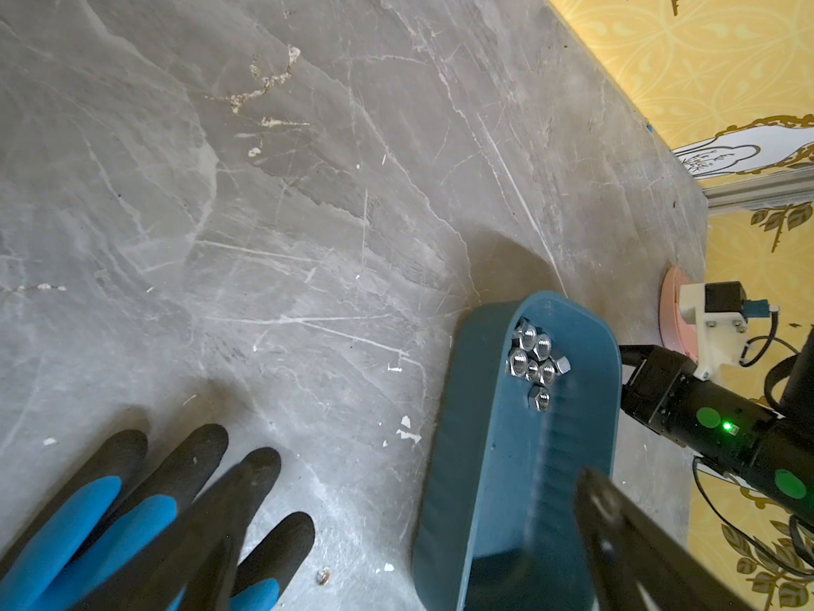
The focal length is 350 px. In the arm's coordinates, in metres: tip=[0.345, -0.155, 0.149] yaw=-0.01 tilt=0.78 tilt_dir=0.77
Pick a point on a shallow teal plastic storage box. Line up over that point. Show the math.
Shallow teal plastic storage box: pixel (497, 554)
Spot straight below the gripper: (271, 385)
Error right in the image ~ 0.193 m
Error up in the image ~ -0.161 m
Image right, in the arm's axes = (cos(yaw), sin(yaw)) = (cos(-0.01), sin(-0.01)) = (1.000, -0.010)
Image up, in the arm's axes = (-sin(yaw), cos(yaw)) = (0.010, 1.000)
Move = error right * image right + error up * image up = 0.193 * (1.000, -0.010) + (-0.161) * (0.010, 1.000) = (0.191, -0.163) m
Target = tip + move = (0.345, -0.155) + (0.191, -0.163) = (0.536, -0.318) m
Length of the move = sqrt(0.191**2 + (-0.163)**2) = 0.251 m
Lined up already (within 0.02 m)? 0.251 >= 0.02, so no
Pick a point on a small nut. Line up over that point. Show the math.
Small nut: pixel (543, 344)
Spot straight below the gripper: (271, 385)
Error right in the image ~ 0.246 m
Error up in the image ~ 0.009 m
Image right, in the arm's axes = (cos(yaw), sin(yaw)) = (cos(-0.01), sin(-0.01)) = (1.000, -0.010)
Image up, in the arm's axes = (-sin(yaw), cos(yaw)) = (0.010, 1.000)
Move = error right * image right + error up * image up = 0.246 * (1.000, -0.010) + 0.009 * (0.010, 1.000) = (0.246, 0.007) m
Target = tip + move = (0.345, -0.155) + (0.246, 0.007) = (0.591, -0.148) m
Length of the move = sqrt(0.246**2 + 0.007**2) = 0.246 m
Lined up already (within 0.02 m)? 0.246 >= 0.02, so no
